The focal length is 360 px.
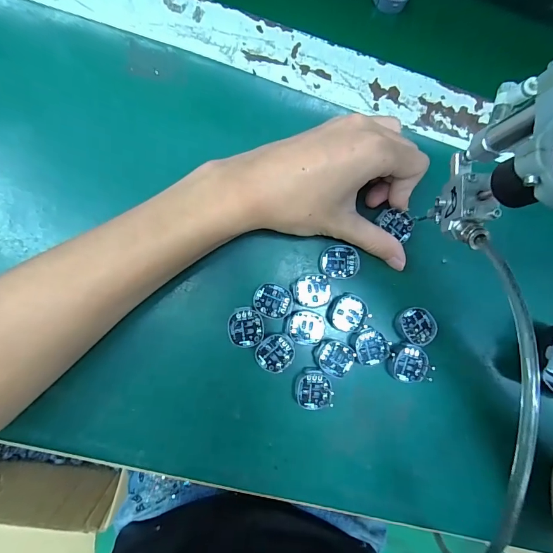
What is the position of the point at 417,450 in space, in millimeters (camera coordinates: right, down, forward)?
(108, 132, 265)

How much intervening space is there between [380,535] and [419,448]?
0.852 feet

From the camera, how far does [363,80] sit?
27.8cm

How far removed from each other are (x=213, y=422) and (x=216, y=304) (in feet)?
0.273

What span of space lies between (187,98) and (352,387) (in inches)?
9.65

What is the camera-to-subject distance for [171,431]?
0.248 metres

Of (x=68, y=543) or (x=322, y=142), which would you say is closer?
(x=322, y=142)

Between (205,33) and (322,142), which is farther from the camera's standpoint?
(205,33)

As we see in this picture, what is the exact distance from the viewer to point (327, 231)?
24.3cm

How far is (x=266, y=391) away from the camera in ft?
0.849

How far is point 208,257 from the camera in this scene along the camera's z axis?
0.811ft

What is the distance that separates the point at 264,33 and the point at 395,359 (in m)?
0.268

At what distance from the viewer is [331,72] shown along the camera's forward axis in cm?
27.6

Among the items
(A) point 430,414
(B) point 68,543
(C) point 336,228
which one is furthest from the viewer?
(B) point 68,543

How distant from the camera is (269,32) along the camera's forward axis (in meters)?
0.275

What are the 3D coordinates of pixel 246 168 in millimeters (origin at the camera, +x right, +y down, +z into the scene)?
(-18, -66, 221)

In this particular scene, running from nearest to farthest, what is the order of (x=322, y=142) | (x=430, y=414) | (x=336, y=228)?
(x=322, y=142) → (x=336, y=228) → (x=430, y=414)

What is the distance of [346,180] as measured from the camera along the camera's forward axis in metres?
0.219

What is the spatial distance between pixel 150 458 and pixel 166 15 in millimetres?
319

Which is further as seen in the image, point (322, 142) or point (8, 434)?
point (8, 434)

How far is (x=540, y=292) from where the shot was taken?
281 mm

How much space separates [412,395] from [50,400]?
0.256 meters

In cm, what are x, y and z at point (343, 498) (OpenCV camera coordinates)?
(5.0, 16.4, 25.9)
